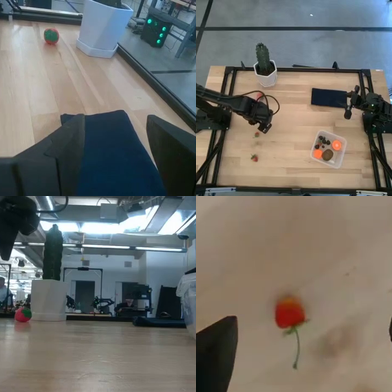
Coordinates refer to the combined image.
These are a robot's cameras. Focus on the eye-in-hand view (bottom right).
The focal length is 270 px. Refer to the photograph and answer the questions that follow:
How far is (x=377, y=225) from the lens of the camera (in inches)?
8.47

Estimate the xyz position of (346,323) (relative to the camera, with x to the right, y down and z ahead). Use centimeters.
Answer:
(4.6, 2.5, 24.3)

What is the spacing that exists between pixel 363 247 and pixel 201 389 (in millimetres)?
180

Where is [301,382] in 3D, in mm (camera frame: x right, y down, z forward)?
(6, 82, 259)

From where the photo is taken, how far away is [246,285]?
219mm

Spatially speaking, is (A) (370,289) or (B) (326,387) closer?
(A) (370,289)

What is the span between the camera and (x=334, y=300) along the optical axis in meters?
0.233

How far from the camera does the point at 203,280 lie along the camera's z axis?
0.214m

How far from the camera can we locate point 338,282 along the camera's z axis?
0.748 ft

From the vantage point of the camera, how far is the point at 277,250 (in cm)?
21.3

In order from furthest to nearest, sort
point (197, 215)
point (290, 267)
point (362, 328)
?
point (362, 328), point (290, 267), point (197, 215)

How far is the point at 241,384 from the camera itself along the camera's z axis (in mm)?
253

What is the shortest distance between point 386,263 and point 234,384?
0.562 ft

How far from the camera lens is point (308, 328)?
0.787 feet

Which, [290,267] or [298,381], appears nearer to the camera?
[290,267]

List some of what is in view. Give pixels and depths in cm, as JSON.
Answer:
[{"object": "strawberry", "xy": [290, 312], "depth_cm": 22.1}]

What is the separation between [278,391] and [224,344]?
7.40 inches

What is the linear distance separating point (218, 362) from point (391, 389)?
0.236 meters
